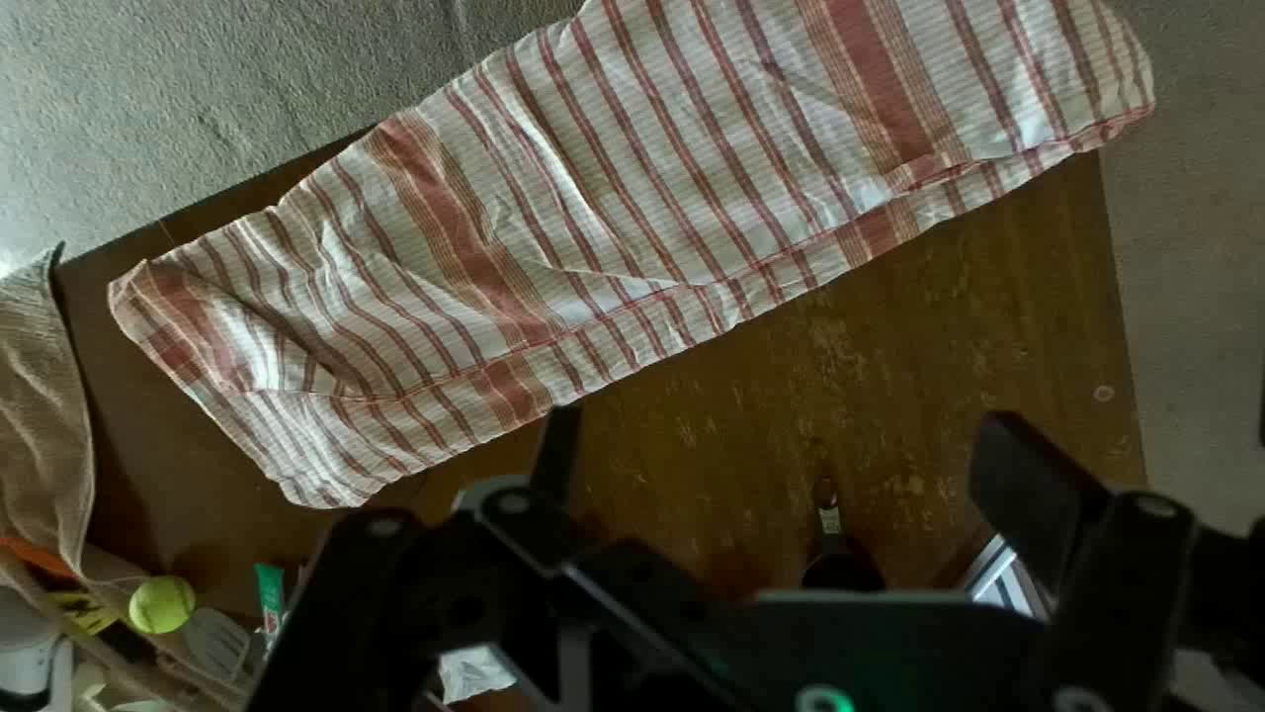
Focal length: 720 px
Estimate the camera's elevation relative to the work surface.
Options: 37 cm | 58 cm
58 cm
